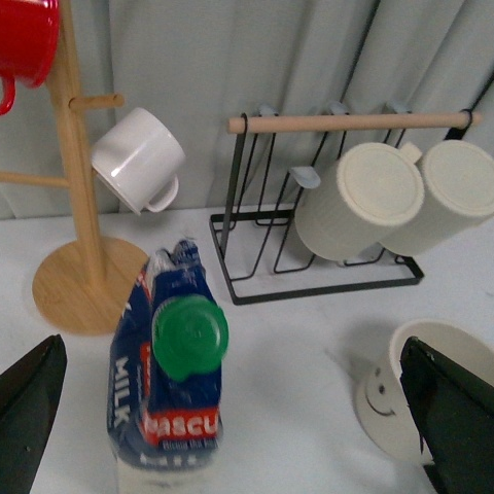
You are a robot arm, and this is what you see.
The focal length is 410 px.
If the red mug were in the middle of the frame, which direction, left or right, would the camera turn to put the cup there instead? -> right
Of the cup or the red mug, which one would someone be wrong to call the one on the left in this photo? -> the cup
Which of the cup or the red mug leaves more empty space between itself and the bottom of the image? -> the red mug
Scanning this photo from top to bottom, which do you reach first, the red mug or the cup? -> the red mug
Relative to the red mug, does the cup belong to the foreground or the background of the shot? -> the background
